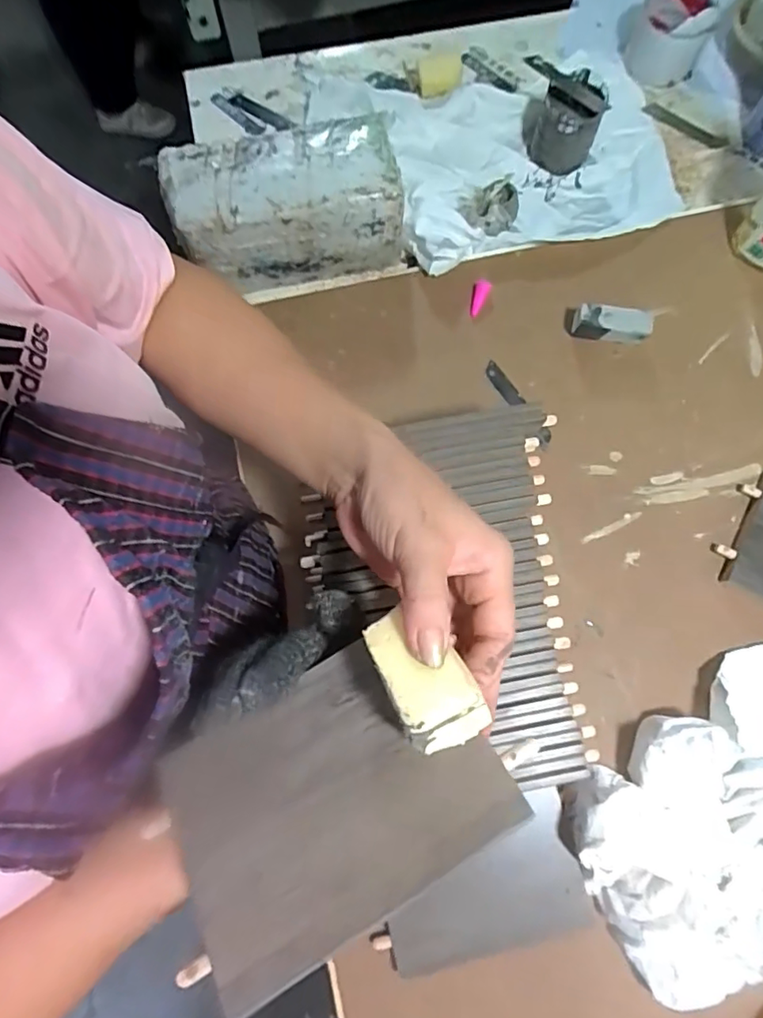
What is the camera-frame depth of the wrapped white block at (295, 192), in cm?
55.5
